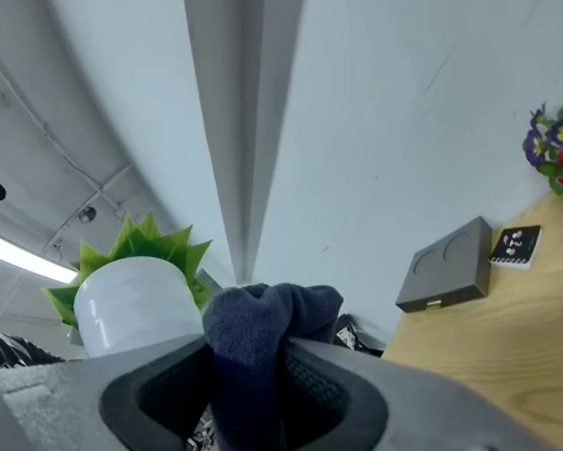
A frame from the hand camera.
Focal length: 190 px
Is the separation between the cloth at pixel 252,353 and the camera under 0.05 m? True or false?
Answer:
false
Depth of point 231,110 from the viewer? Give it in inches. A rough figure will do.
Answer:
~21 in
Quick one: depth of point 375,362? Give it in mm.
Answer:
~67 mm
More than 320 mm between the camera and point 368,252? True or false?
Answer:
true
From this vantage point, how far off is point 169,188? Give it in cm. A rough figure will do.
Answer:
~127 cm
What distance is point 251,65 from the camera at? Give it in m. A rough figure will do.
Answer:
~0.44 m
